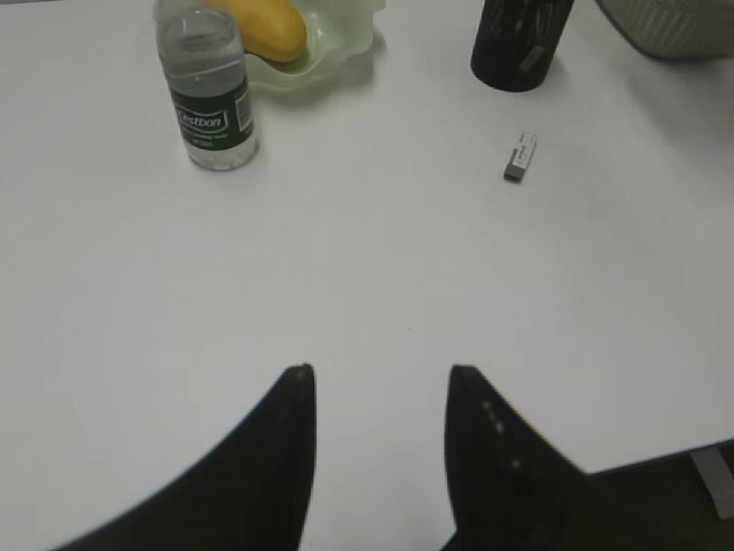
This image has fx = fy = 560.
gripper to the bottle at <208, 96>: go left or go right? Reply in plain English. In the photo, the bottle at <208, 96> is found to the left of the gripper.
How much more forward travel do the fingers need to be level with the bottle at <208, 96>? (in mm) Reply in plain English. Projected onto the approach axis, the distance from the fingertips to the bottle at <208, 96> comes to 332 mm.
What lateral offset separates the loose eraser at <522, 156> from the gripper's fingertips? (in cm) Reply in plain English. Taken left-right from the claw, the loose eraser at <522, 156> is located 13.2 cm right.
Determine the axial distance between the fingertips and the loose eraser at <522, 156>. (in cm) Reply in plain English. The remaining forward travel before the fingers are even with the loose eraser at <522, 156> is 41.6 cm.
